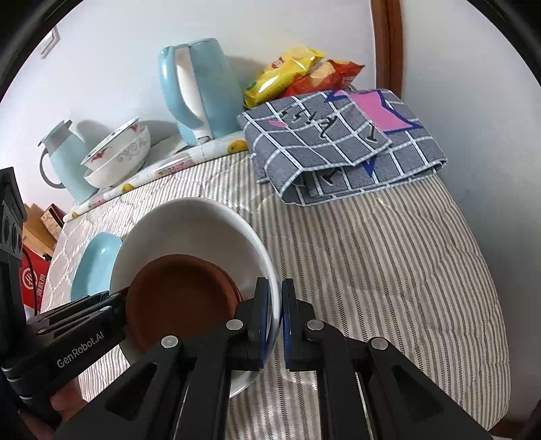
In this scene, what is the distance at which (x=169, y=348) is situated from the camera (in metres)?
0.060

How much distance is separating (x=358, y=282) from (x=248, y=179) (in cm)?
20.1

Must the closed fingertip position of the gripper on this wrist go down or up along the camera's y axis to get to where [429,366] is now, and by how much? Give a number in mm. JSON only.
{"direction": "down", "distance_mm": 89}

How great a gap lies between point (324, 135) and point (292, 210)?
0.116m

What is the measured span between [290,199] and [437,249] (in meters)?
0.183

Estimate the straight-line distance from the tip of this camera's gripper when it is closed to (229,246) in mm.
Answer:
41

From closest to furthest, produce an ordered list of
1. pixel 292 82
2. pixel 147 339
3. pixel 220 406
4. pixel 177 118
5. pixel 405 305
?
pixel 220 406 → pixel 147 339 → pixel 405 305 → pixel 177 118 → pixel 292 82

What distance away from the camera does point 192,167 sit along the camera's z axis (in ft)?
1.126

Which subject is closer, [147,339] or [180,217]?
[147,339]

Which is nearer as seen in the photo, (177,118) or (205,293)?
(205,293)

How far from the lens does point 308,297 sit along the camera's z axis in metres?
0.188

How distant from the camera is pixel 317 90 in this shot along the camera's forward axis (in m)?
0.269

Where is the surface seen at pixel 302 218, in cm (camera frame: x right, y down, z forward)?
(3.2, -1.5, 23.7)

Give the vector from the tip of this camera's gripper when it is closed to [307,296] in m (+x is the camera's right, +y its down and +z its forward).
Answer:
(0.030, 0.025, 0.060)

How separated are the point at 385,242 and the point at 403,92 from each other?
17.57 inches

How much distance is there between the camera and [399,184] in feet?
0.779

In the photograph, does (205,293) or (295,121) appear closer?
(205,293)

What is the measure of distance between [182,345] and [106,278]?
0.275 meters

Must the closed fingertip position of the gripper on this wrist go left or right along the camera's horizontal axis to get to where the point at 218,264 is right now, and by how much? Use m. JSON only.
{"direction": "left", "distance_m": 0.039}

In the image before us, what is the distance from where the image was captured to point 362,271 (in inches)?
7.51

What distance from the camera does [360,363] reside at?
61mm

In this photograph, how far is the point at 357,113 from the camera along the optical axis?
0.248 metres

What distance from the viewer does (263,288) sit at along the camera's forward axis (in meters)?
0.097

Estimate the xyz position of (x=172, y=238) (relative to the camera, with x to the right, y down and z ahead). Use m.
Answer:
(-0.075, 0.005, 0.140)

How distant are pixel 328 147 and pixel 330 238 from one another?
120 mm

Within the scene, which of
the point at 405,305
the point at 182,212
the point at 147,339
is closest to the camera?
the point at 147,339

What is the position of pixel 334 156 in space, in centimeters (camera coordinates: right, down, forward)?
(7.4, -9.1, 23.7)
